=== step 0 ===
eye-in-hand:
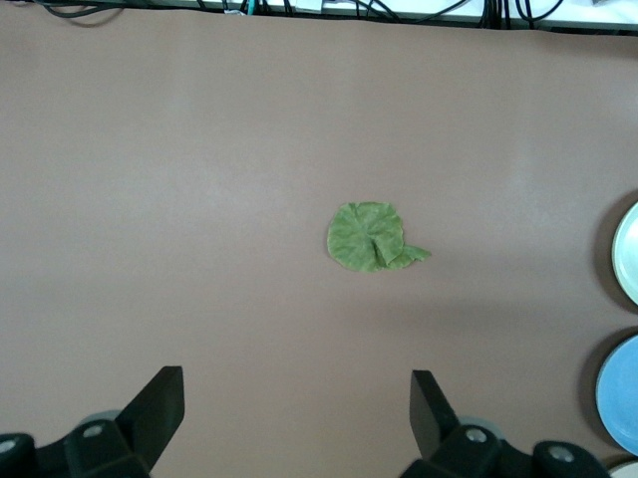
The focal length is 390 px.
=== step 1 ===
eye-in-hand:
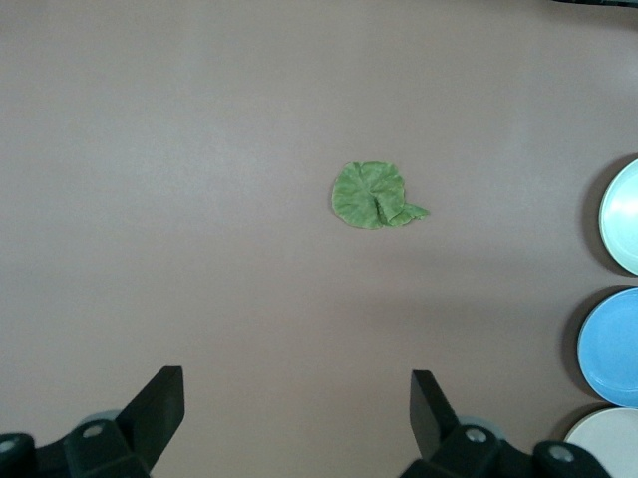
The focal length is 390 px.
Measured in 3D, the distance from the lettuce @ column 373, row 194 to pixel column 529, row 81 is 298 mm.
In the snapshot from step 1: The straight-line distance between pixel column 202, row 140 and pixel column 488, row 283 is 507 mm.
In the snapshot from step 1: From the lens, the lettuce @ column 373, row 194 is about 602 mm away.
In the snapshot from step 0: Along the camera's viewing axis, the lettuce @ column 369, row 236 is 573 mm out.
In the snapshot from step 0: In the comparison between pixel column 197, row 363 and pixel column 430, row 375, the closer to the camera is pixel column 430, row 375.
